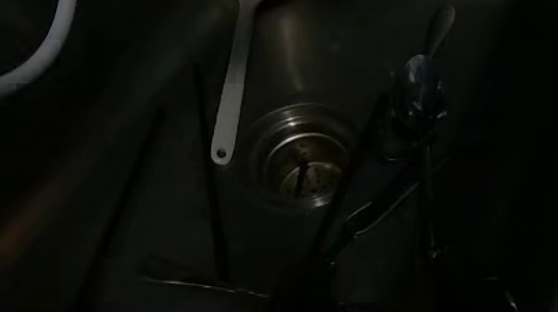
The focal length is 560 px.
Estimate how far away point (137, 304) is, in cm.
36.4
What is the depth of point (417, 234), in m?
0.37
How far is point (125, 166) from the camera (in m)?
0.42
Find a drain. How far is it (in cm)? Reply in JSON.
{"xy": [303, 141], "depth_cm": 44.2}
